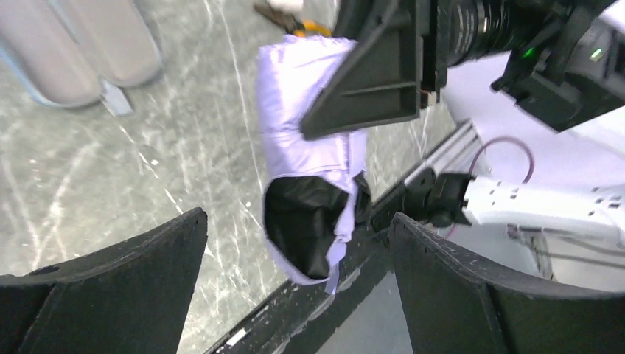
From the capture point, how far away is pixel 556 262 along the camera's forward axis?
0.87 metres

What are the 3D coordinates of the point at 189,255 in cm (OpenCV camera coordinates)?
(-4.9, 3.0, 12.6)

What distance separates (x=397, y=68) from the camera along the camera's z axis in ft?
0.69

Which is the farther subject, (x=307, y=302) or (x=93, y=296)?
(x=307, y=302)

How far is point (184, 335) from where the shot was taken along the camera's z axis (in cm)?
42.6

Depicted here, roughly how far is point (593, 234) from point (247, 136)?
1.566ft

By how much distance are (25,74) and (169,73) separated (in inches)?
6.17

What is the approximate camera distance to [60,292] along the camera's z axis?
6.2cm

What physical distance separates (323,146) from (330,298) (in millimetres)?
391

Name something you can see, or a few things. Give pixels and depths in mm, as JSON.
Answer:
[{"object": "pale grey oblong pouch", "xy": [81, 44], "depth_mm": 402}, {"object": "umbrella", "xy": [295, 103], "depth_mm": 196}]

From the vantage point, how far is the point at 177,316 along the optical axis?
11.6 cm

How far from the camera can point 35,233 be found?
1.190ft

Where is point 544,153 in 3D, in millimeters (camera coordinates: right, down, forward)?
(499, -54, 675)

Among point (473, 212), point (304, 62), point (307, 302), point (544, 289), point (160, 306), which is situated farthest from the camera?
point (307, 302)

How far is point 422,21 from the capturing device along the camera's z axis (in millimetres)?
194

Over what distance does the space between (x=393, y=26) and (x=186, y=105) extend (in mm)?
350

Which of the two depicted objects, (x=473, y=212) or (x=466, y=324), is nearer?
(x=466, y=324)

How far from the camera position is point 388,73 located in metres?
0.21
